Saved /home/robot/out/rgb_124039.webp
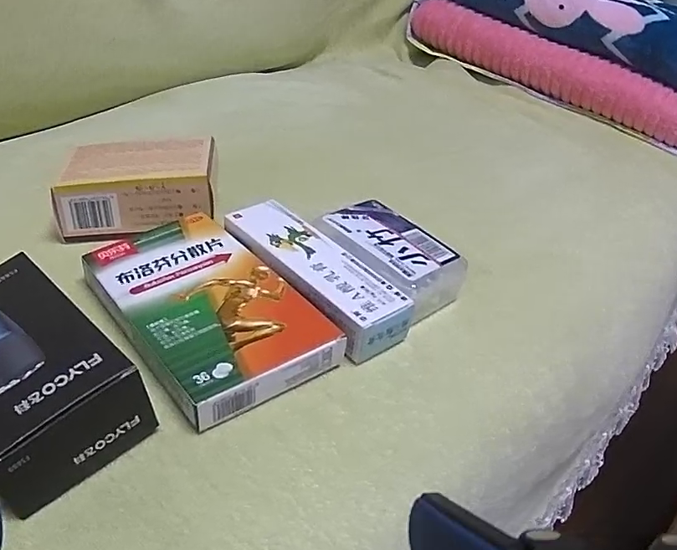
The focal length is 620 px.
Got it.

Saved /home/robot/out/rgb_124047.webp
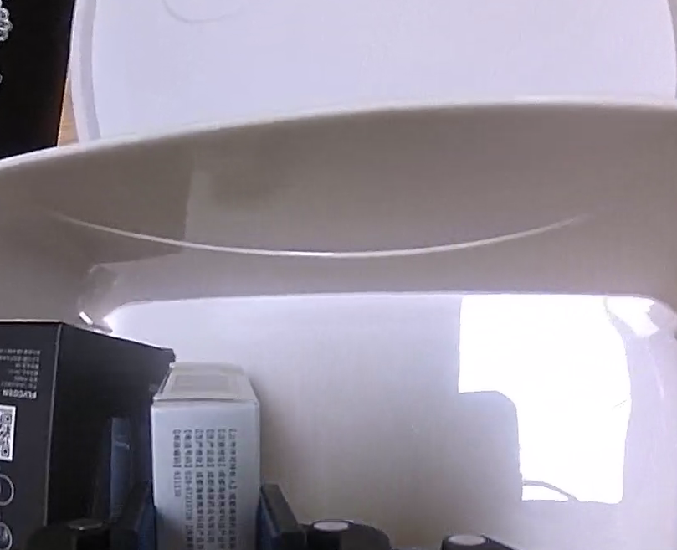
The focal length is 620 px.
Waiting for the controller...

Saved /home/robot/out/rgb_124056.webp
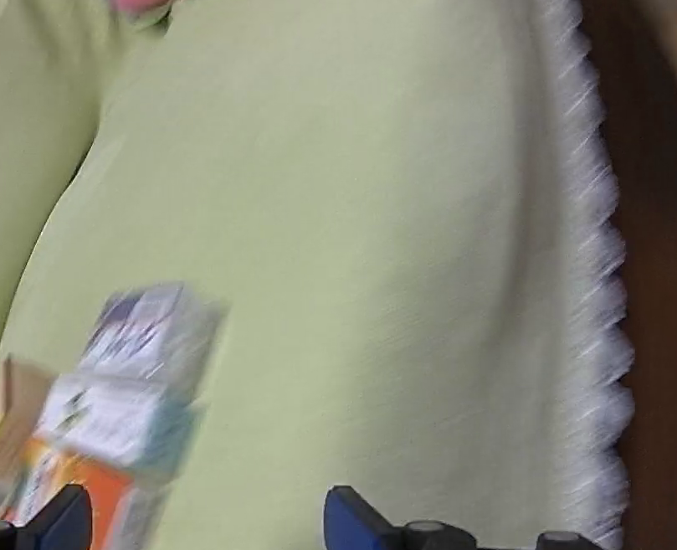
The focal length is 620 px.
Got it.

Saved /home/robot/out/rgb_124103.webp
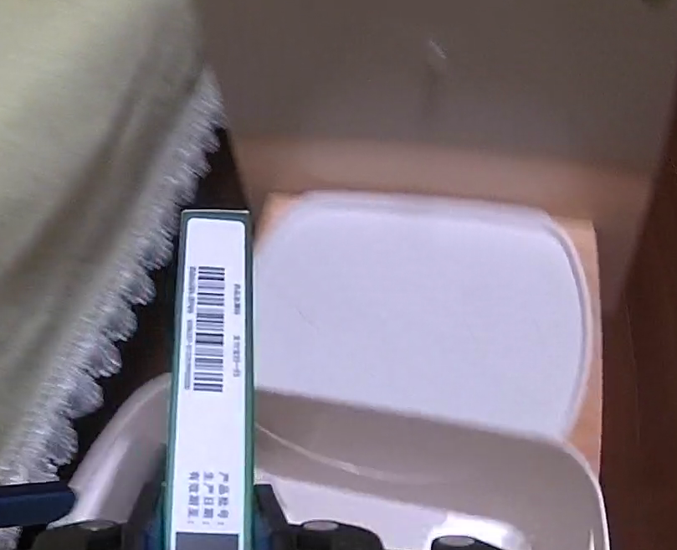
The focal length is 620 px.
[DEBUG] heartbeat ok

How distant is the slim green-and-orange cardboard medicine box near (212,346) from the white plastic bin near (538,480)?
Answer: Approx. 26.3 centimetres
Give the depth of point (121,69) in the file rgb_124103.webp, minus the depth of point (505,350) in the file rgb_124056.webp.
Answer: 20.5 centimetres
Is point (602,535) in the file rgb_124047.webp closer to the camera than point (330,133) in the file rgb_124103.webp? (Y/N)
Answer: Y
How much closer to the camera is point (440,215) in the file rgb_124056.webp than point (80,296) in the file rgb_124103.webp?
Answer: 20.6 centimetres
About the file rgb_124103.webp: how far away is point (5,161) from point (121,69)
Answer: Approx. 20.9 centimetres
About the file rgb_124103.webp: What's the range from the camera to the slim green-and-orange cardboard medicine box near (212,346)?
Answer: Approx. 13.4 centimetres
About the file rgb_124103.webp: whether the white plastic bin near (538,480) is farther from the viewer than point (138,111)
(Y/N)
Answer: N
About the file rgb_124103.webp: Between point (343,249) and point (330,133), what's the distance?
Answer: Approx. 10.6 centimetres
